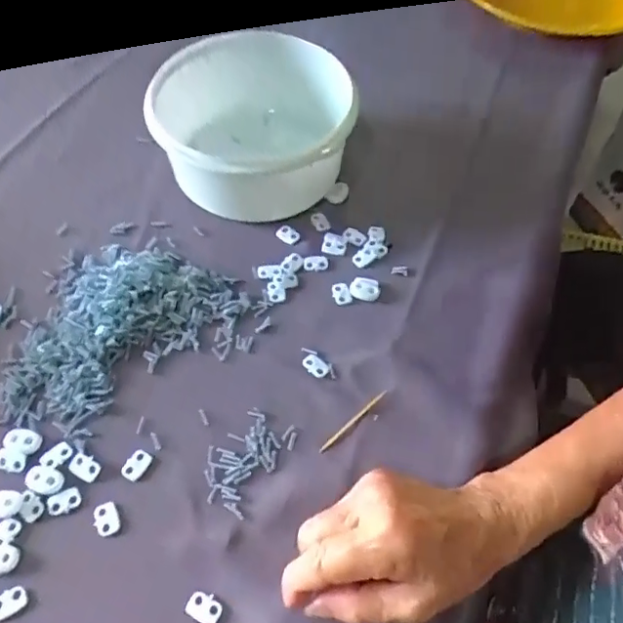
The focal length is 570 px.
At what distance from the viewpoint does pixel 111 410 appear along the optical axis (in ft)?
1.239

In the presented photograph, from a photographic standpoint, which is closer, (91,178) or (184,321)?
(184,321)

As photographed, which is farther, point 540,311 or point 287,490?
point 540,311

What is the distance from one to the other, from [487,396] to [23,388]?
0.314 m

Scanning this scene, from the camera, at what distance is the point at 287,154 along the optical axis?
52.7 cm

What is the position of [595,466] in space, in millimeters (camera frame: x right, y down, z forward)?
(161, 88, 321)

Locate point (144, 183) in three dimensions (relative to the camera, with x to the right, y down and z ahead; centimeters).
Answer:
(-13.8, -10.6, 46.9)

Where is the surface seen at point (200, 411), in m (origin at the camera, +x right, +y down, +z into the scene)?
(-0.074, 0.067, 0.377)

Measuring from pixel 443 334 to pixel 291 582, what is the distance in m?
0.212

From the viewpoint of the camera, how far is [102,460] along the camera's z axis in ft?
1.182

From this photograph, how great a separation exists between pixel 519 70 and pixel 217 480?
0.431m

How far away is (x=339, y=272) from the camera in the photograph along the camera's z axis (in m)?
0.444

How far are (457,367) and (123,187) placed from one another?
1.006 ft

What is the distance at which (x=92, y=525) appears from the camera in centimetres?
33.9

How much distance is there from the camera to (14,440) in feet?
1.180

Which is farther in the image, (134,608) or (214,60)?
(214,60)

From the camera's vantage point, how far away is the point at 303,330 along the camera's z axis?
0.410m

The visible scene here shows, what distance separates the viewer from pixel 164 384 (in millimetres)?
389

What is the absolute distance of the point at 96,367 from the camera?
1.270 ft

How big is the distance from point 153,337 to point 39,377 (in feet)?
0.260

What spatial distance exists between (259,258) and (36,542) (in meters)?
0.247

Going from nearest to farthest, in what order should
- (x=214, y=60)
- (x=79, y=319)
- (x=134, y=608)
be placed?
(x=134, y=608)
(x=79, y=319)
(x=214, y=60)

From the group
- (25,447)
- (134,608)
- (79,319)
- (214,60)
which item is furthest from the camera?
(214,60)
